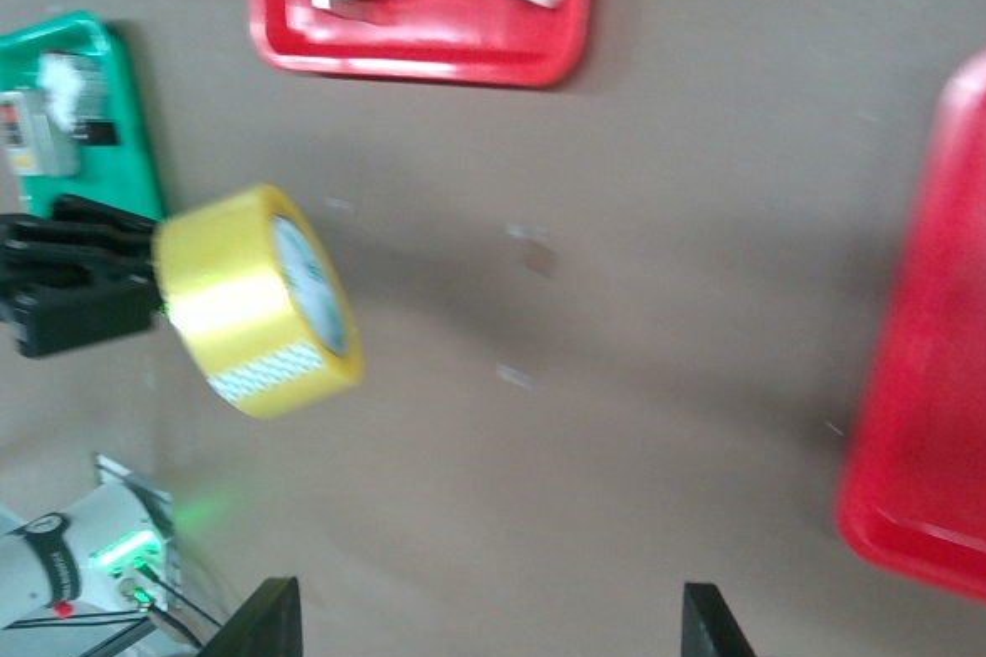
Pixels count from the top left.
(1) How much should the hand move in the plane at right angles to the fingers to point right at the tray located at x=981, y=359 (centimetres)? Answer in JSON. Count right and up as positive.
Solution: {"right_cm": 29.0, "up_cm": 3.2}
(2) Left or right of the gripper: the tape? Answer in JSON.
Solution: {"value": "left"}
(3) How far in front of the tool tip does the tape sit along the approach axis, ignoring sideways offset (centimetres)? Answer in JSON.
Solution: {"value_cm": 9.3}
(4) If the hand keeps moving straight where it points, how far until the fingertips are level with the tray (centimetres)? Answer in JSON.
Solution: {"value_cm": 24.3}
